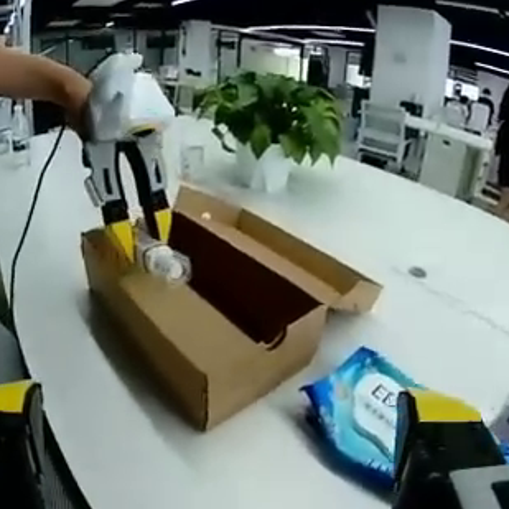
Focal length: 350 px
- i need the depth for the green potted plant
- 76 cm
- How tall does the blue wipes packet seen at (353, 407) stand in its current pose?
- 4 cm
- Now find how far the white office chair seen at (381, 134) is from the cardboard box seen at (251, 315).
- 324 cm
